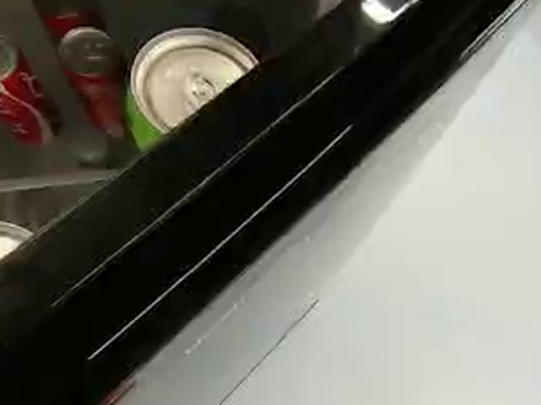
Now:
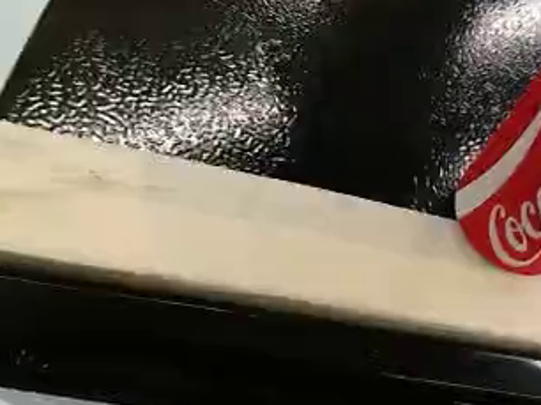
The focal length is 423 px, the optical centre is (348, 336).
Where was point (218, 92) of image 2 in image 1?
out of view
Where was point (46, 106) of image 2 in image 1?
out of view
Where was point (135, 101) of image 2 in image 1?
out of view
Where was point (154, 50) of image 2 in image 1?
out of view
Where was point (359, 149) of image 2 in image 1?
out of view
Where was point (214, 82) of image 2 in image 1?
out of view
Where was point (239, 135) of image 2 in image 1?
out of view
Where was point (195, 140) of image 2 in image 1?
out of view
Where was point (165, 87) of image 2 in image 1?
out of view
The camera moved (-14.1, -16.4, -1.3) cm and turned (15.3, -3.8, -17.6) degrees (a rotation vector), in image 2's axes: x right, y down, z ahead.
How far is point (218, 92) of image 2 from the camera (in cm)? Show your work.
In image 1: out of view, so can't triangulate
Depth by eye ≈ 19.3 cm
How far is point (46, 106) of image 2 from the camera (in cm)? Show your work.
In image 1: out of view, so can't triangulate
Depth by eye ≈ 17.1 cm
